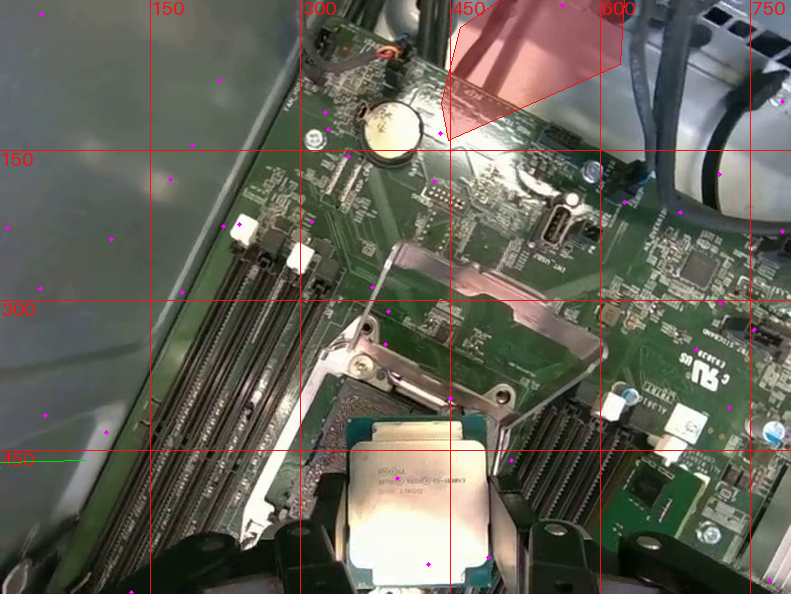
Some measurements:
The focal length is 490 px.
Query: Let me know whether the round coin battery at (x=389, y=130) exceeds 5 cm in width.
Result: no
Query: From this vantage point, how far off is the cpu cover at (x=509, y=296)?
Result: 17.8 cm
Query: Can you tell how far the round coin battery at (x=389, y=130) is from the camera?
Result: 17.0 cm
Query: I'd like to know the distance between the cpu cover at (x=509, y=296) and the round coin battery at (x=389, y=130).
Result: 7.2 cm
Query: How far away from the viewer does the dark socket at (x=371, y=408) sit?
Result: 17.5 cm
